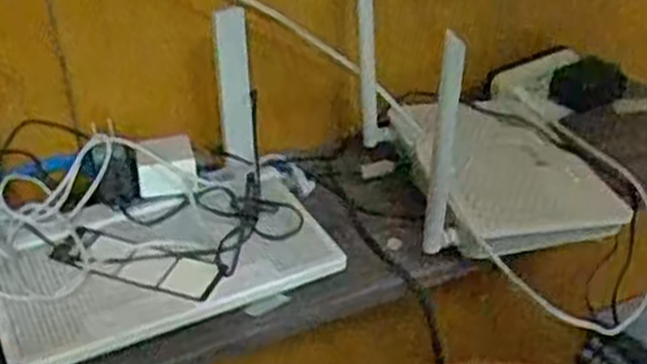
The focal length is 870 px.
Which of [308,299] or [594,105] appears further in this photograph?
[594,105]

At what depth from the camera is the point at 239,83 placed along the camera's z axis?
666 mm

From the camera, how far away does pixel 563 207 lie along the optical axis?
66.5 centimetres

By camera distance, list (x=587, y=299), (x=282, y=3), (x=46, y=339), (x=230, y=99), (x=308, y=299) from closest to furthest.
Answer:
(x=46, y=339) < (x=308, y=299) < (x=230, y=99) < (x=282, y=3) < (x=587, y=299)

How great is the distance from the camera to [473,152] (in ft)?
2.131

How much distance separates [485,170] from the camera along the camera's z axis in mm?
652

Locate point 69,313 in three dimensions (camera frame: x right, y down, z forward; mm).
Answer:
(-161, 83, 547)

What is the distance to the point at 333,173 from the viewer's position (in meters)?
0.710

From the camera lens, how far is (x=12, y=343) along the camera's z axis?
52.9cm

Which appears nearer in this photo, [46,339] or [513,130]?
[46,339]

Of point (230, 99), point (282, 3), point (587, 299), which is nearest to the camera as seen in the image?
point (230, 99)

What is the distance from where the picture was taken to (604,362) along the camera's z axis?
41.12 inches

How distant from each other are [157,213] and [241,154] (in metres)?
0.113

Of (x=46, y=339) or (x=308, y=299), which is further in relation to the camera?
(x=308, y=299)

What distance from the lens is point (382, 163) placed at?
2.374ft

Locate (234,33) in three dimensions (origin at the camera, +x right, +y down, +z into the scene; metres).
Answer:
(-0.065, -0.108, 0.633)

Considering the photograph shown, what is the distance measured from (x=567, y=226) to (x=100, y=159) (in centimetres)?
33.3

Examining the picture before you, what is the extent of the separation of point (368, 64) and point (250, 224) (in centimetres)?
20.3

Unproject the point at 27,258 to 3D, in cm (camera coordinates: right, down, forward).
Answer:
(-20.0, 5.2, 58.5)

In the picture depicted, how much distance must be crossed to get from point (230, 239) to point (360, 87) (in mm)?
216

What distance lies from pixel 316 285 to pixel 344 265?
2.4cm

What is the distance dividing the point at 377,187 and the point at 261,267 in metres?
0.148

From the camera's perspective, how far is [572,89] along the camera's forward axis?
845 millimetres
